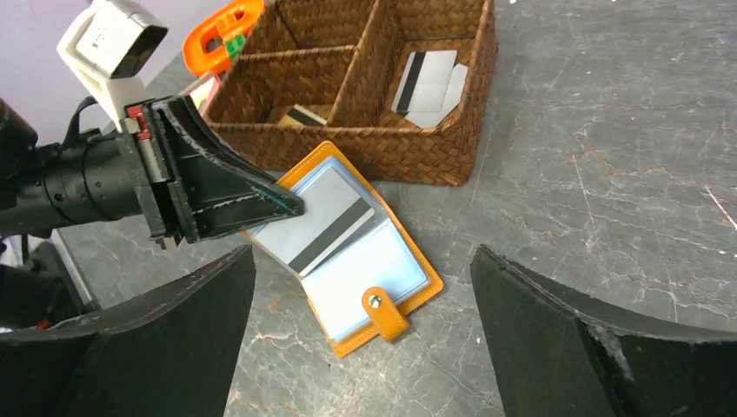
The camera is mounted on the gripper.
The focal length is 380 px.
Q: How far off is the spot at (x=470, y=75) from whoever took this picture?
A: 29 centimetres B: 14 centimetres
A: A
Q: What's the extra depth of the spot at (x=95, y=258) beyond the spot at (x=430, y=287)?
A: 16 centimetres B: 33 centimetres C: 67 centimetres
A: A
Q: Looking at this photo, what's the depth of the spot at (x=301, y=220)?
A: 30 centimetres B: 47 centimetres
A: A
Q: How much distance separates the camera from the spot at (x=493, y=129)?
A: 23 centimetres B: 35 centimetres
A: B
